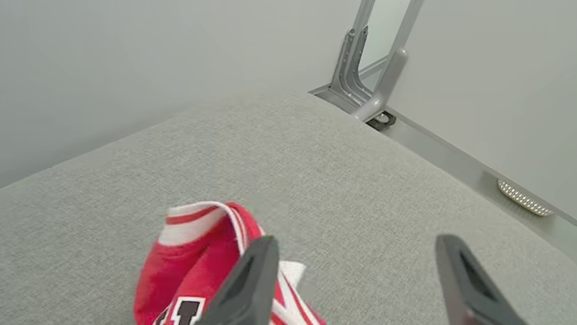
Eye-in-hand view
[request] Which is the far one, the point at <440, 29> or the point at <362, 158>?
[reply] the point at <440, 29>
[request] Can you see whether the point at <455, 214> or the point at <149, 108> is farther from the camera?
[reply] the point at <149, 108>
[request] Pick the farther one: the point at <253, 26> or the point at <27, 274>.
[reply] the point at <253, 26>
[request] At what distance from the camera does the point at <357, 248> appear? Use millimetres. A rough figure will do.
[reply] around 328 millimeters
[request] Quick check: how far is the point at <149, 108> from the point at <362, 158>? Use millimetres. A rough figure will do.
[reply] around 451 millimeters
